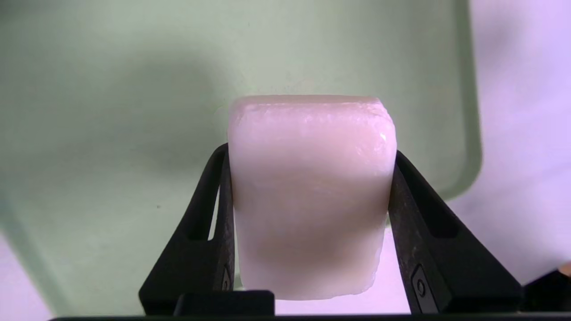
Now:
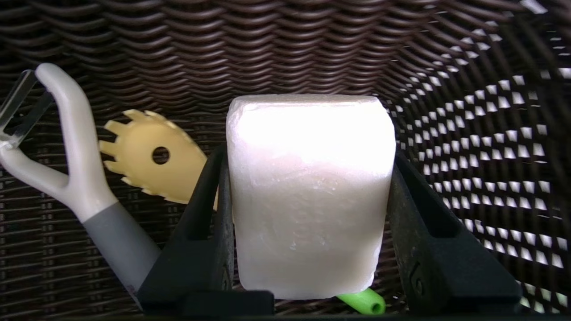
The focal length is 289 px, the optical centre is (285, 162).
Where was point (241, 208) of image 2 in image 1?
moved
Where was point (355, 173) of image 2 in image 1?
moved
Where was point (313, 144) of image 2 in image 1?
moved
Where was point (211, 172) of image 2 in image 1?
on the gripper
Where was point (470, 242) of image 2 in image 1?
on the gripper
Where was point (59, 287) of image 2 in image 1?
out of view
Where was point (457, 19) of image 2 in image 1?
out of view
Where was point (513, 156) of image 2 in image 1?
out of view
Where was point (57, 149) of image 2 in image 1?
out of view
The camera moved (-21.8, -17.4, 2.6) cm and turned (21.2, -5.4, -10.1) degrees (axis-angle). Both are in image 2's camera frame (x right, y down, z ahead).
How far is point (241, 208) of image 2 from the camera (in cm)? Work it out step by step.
In image 1: it moved, so can't triangulate
Depth ≈ 11.4 cm
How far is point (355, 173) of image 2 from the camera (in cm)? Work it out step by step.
In image 1: it moved, so can't triangulate
Depth ≈ 11.0 cm
